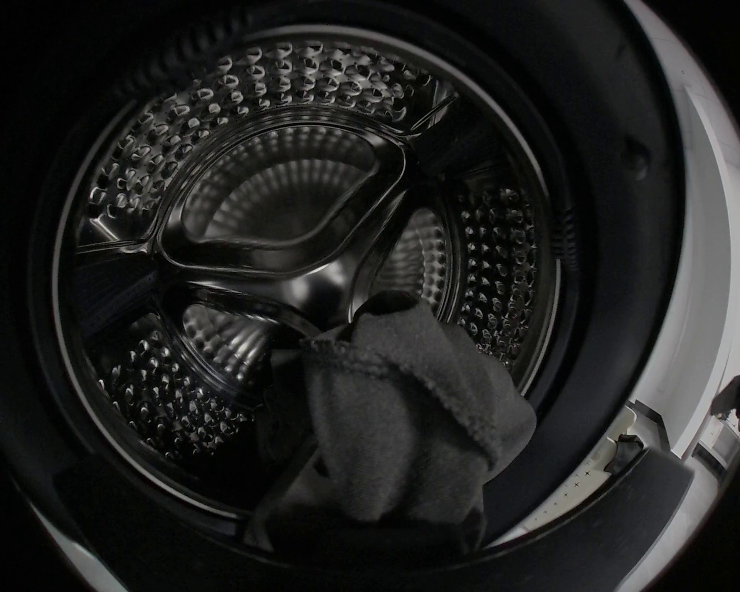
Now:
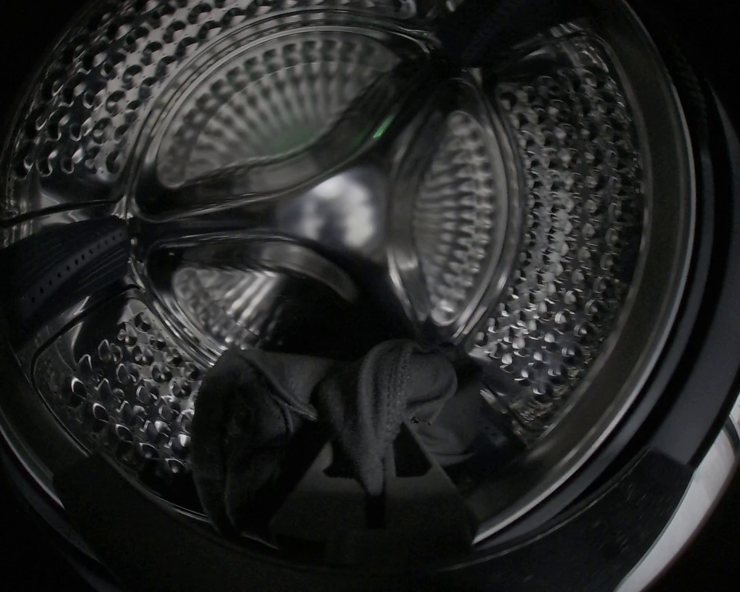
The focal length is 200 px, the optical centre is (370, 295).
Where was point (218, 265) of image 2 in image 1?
[226, 309]
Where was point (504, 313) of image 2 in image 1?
hidden
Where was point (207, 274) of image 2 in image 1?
[216, 314]
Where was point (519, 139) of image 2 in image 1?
[469, 229]
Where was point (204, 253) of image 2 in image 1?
[215, 297]
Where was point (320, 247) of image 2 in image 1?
[305, 309]
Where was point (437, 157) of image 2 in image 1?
[398, 246]
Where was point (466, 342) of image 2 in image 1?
hidden
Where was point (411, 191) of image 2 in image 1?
[374, 275]
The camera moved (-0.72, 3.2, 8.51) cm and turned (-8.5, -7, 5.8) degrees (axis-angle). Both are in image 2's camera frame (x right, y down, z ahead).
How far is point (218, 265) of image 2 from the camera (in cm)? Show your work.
In image 1: (226, 309)
Lens distortion: too large to triangulate
Depth ≈ 18.2 cm
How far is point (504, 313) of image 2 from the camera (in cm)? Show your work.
In image 1: hidden, so can't triangulate
Depth ≈ 24.6 cm
